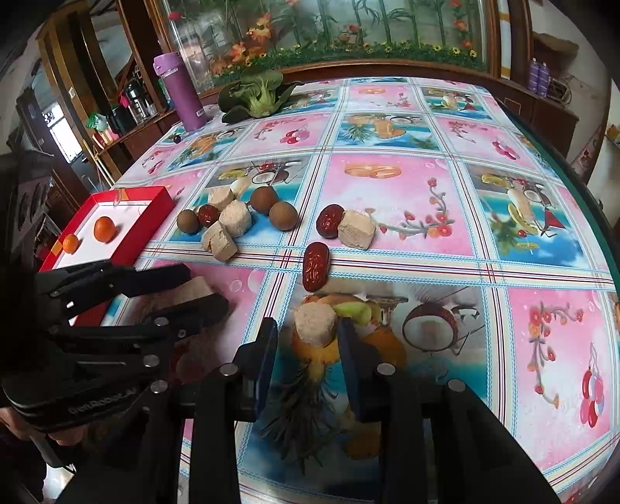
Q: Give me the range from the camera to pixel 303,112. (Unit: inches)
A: About 13.7 in
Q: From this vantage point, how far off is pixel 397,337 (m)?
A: About 0.119 m
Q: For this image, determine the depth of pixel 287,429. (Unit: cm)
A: About 9.9 cm
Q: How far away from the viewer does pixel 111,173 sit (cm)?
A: About 147.4 cm
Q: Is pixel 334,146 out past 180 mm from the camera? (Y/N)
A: Y
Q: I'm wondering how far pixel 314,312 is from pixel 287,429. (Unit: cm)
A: About 6.4 cm
